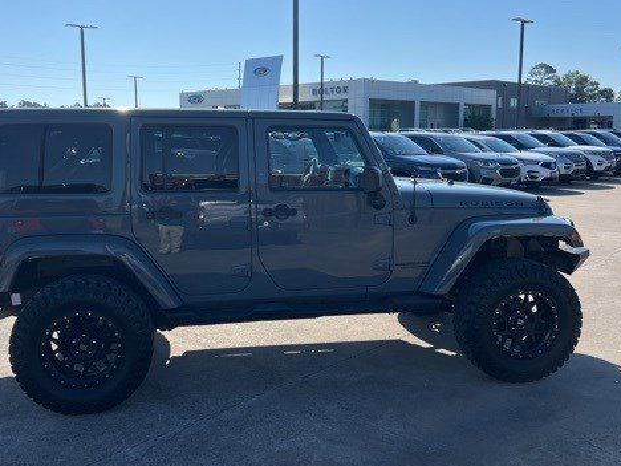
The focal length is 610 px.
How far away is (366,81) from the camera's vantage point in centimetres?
5207

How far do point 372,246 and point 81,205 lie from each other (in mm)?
1996

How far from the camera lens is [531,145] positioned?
20.9 m

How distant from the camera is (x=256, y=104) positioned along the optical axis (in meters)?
27.5

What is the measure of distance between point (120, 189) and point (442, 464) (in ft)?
8.30

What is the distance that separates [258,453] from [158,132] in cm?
210

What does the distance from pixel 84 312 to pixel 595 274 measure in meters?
6.15

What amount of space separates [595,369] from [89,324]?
3696mm

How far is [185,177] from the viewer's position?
401cm

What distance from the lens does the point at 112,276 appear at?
13.4ft

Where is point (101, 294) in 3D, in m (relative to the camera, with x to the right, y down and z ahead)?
(-1.34, 0.39, 3.84)

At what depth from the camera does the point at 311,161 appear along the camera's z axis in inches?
168

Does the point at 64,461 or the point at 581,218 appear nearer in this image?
the point at 64,461

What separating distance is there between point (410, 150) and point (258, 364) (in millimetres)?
11607

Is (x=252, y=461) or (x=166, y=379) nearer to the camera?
(x=252, y=461)

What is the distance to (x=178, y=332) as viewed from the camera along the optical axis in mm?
5520

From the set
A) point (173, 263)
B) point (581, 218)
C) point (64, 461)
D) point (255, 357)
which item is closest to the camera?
point (64, 461)

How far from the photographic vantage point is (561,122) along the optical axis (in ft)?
238

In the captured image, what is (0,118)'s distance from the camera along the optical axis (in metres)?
3.75

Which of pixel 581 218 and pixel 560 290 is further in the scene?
pixel 581 218

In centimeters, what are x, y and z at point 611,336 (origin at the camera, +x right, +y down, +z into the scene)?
(259, 89, 548)

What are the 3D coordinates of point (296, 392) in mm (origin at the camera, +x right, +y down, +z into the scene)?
(-101, 1104, 4285)

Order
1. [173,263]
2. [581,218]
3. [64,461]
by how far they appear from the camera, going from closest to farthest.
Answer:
[64,461]
[173,263]
[581,218]
